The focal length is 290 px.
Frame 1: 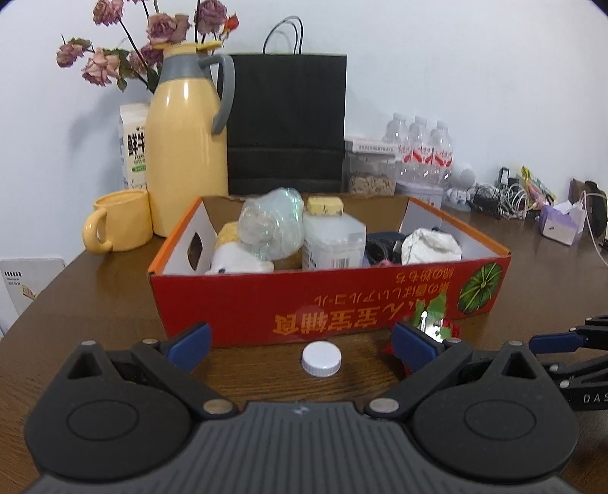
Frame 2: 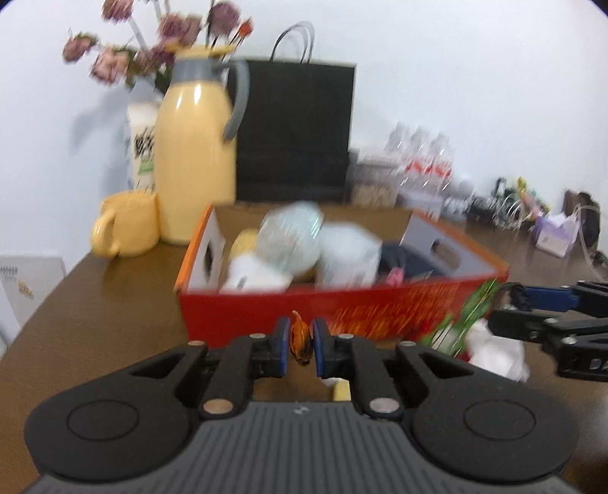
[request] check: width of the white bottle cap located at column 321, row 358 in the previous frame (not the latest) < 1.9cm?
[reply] No
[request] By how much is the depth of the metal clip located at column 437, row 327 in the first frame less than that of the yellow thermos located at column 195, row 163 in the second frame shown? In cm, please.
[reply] 19.4
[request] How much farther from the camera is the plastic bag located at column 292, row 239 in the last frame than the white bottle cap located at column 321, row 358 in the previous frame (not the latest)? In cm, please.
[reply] 5.2
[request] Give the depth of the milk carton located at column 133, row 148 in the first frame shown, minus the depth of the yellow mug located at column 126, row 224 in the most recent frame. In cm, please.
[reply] 6.5
